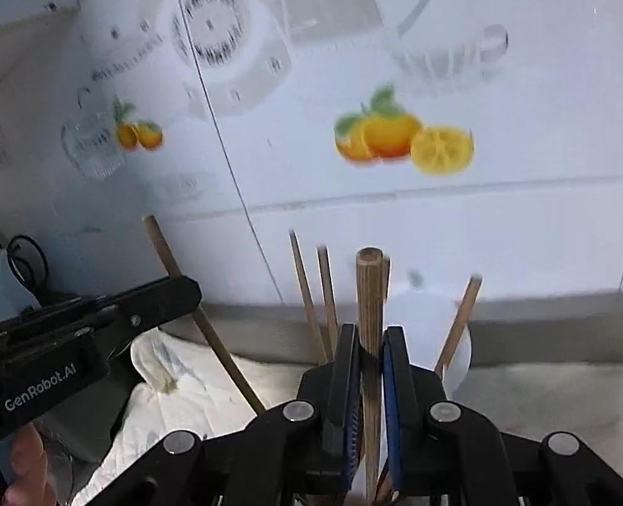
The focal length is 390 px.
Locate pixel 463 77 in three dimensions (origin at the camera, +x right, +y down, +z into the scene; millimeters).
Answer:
(97, -115, 217)

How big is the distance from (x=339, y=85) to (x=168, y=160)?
0.180 metres

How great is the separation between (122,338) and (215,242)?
0.772ft

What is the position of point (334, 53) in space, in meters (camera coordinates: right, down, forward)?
(0.013, -0.135, 0.236)

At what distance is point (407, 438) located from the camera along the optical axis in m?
0.074

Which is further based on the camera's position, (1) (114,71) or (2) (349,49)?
(1) (114,71)

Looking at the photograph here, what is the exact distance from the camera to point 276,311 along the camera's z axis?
0.387 meters

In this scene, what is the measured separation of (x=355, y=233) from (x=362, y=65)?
137 mm

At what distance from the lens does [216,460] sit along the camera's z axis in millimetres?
72

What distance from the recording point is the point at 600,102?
0.617ft

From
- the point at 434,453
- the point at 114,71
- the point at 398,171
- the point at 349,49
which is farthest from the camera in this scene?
the point at 114,71

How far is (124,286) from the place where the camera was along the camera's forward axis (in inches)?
19.43

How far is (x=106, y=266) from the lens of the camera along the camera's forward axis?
0.481m

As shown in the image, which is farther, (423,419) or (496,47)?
(496,47)

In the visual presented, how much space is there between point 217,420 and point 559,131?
45.2 centimetres

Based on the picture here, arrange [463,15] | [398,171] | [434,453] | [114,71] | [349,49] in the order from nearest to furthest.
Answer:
[434,453] → [463,15] → [349,49] → [398,171] → [114,71]

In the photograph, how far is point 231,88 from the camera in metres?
0.276

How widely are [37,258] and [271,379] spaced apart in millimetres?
462

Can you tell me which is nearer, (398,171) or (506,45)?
(506,45)

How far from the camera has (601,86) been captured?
181mm

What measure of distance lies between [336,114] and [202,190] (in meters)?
0.150

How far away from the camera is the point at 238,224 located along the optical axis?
0.354m

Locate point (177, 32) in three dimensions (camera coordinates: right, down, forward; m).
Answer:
(-0.114, -0.173, 0.260)
